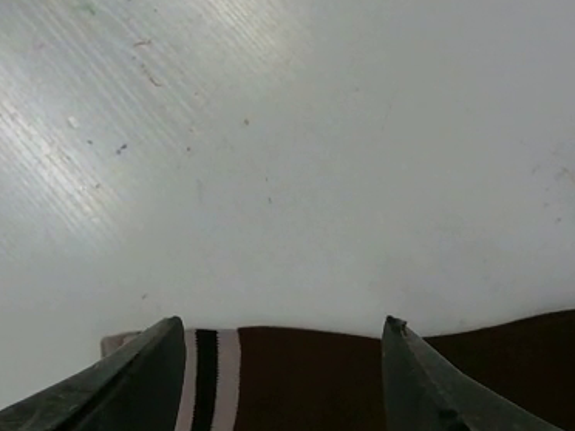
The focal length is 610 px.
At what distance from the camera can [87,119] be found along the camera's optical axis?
306 millimetres

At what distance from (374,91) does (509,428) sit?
23.9cm

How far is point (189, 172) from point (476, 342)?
6.59 inches

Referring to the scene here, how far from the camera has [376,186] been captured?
30.4cm

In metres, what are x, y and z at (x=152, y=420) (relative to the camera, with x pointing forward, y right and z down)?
(0.117, -0.026, 0.040)

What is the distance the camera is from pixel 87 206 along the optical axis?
0.307m

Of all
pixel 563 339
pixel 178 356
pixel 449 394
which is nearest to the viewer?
pixel 449 394

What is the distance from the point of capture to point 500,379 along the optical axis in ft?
0.972

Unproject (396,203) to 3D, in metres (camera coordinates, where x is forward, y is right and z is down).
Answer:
(0.304, 0.054, -0.006)

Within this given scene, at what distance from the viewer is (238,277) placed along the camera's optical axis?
1.008 feet

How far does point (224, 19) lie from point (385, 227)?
128 mm

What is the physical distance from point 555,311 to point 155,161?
8.51 inches

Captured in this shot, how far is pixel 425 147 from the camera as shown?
0.991 feet

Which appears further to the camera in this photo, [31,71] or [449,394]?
[31,71]

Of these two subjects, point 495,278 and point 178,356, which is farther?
point 495,278

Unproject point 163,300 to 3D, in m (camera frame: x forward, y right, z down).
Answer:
(0.309, -0.063, 0.044)

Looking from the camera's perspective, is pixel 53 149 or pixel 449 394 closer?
pixel 449 394

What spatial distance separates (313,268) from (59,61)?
0.527ft

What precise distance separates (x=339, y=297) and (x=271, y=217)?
0.053 meters

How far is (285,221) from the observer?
1.002 ft

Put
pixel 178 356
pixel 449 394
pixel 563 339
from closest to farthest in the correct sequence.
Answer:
pixel 449 394
pixel 178 356
pixel 563 339

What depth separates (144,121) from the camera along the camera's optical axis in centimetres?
30.5

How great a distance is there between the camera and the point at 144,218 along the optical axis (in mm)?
307
